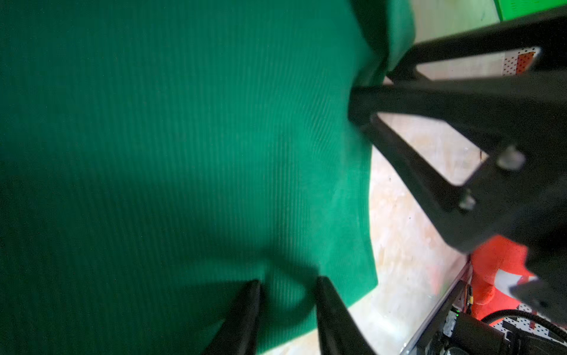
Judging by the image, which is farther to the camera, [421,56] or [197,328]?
[421,56]

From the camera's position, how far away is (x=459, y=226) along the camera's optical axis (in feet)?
0.265

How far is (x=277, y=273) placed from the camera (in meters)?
0.094

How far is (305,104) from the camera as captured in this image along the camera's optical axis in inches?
3.17

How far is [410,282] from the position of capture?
0.225m

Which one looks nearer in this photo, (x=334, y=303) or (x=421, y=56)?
(x=334, y=303)

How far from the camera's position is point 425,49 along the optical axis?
0.331 ft

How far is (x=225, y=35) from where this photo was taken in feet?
0.203

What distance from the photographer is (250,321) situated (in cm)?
7.1

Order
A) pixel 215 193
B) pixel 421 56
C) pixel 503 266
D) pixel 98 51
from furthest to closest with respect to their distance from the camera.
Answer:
pixel 503 266 > pixel 421 56 > pixel 215 193 > pixel 98 51

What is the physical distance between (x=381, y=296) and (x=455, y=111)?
177 millimetres

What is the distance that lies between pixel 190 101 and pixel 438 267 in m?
0.362

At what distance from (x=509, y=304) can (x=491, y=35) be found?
14.88 inches

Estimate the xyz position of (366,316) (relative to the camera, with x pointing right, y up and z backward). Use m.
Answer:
(0.073, -0.114, -0.175)

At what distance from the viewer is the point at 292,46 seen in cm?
7.2

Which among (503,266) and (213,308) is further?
(503,266)

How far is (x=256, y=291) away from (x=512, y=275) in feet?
1.500

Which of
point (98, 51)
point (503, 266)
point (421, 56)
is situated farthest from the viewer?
point (503, 266)

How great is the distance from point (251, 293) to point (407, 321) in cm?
24.8

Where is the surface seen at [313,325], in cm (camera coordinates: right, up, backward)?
(1.6, -7.1, -10.3)

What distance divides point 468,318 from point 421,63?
364 mm

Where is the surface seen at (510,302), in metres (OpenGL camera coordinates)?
(0.326, -0.168, -0.281)

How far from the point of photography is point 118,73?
0.054 meters
